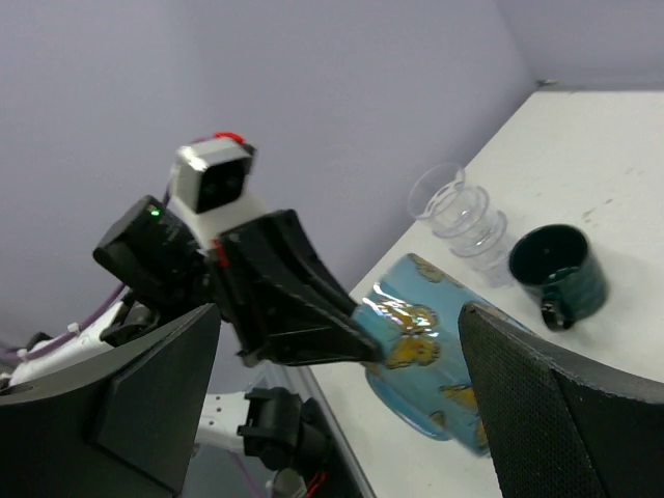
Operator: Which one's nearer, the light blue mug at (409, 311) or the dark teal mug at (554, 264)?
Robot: the light blue mug
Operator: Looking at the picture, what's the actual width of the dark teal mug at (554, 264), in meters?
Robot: about 0.08 m
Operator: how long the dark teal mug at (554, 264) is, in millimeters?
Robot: about 114 mm
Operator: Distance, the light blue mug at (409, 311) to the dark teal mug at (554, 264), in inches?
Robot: about 14 in
